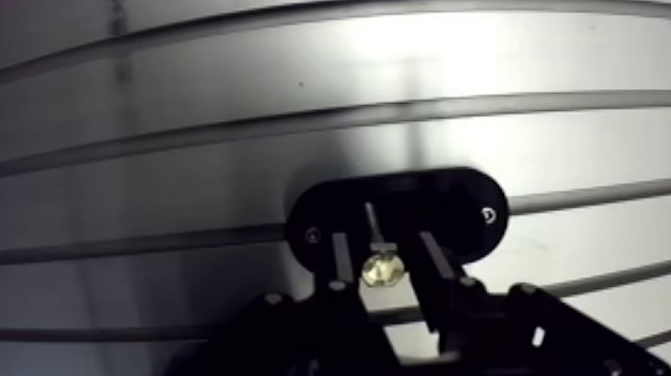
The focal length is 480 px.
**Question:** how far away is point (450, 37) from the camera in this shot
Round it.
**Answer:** Looks like 21 cm.

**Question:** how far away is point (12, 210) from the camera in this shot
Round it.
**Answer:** Looks like 22 cm.

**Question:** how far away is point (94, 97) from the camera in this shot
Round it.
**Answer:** Looks like 21 cm.

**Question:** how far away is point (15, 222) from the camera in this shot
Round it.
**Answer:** Looks like 22 cm.

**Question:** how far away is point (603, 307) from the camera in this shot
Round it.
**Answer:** Looks like 24 cm.

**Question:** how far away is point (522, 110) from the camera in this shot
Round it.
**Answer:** Looks like 22 cm.

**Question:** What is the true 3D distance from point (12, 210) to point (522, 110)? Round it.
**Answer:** About 27 cm.

